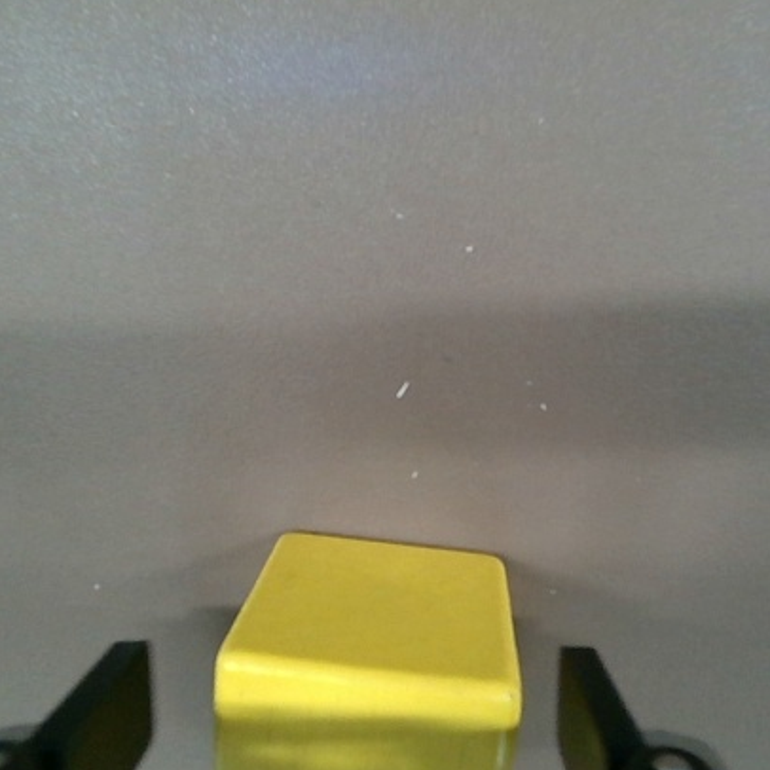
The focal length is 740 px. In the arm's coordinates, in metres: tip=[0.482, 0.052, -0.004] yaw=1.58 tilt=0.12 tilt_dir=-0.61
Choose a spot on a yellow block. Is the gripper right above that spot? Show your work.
Yellow block: at (370, 668)
Spot straight below the gripper: (362, 668)
Offset right in the image ≈ 0.007 m
Offset up in the image ≈ 0.026 m
Image right, in the arm's axes = (cos(yaw), sin(yaw)) = (cos(1.58), sin(1.58)) = (-0.009, 1.000)
Image up, in the arm's axes = (-sin(yaw), cos(yaw)) = (-1.000, -0.009)
Move = offset right * image right + offset up * image up = 0.007 * (-0.009, 1.000) + 0.026 * (-1.000, -0.009) = (-0.026, 0.007) m
Target = tip + move = (0.482, 0.052) + (-0.026, 0.007) = (0.456, 0.059) m
Length of the move = sqrt((-0.026)^2 + 0.007^2) = 0.027 m
Lined up (within 0.02 m)? 0.027 >= 0.02, so no
